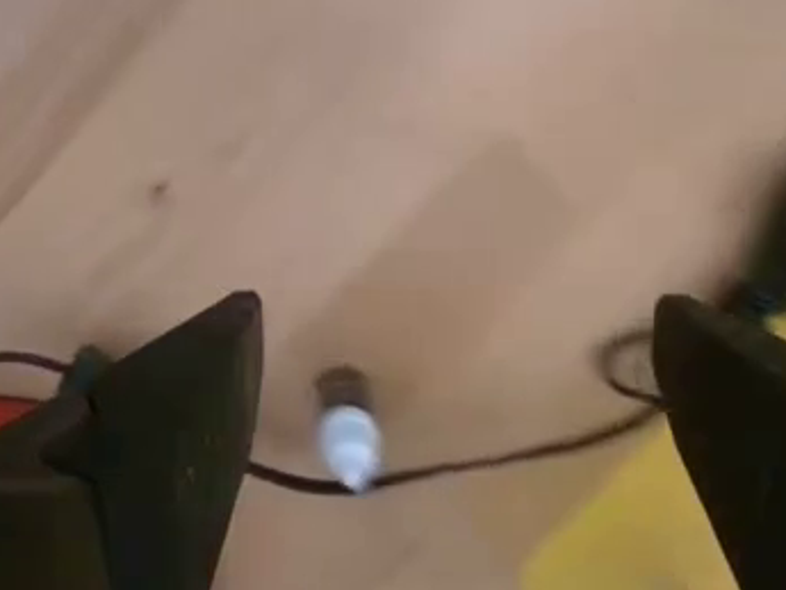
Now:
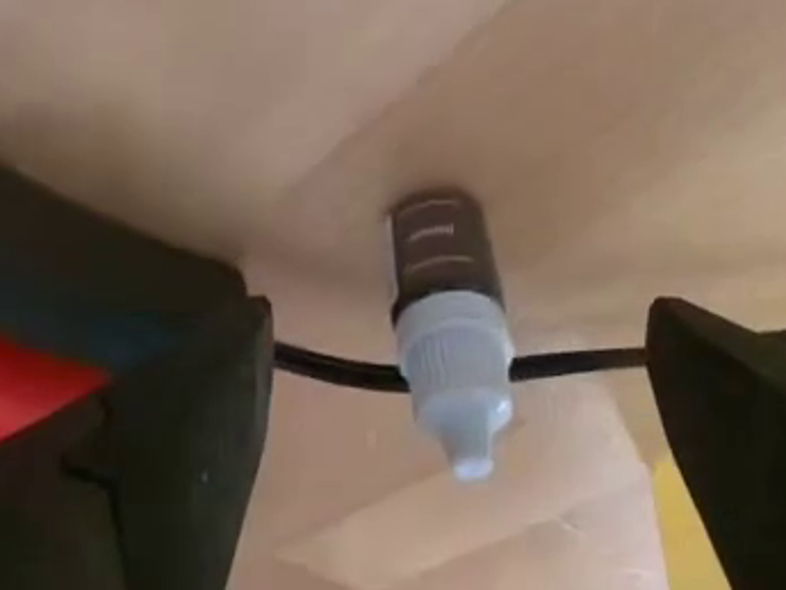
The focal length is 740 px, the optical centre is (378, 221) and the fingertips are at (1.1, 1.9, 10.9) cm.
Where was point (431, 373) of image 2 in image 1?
[335, 440]
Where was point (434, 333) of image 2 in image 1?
[337, 423]
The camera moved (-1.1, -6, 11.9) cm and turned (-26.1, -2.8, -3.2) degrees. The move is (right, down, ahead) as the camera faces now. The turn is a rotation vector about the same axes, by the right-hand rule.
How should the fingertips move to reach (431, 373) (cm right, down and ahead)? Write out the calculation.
In image 1: (335, 440)
Lens distortion: small
Without the rotation = (335, 440) rotated by (26.1, 2.8, 3.2) degrees = (370, 94)
Parallax in y = 94 − 373 = -279 px
Pixels from centre = 94 − 221 = -127 px
Depth = (focal length × move down − pixels from centre × move ahead) / parallax = (740 × (-6) − (-127) × 11.9) / (-279) = (-4440 − (-1511.3)) / (-279) = -2928.7 / (-279) = 10.5 cm
Right of the camera = (x − centre x) × depth / focal length = (431 − 378) × 10.5 / 740 = 0.8 cm
Down from the camera = (y − centre y) × depth / focal length = (373 − 221) × 10.5 / 740 = 2.2 cm
From the fingertips = (right, down, depth) − fingertips = (0.8, 2.2, 10.5) − (1.1, 1.9, 10.9) = (-0.3, 0.3, -0.4) cm
Would closing now pinch that exact spot? yes
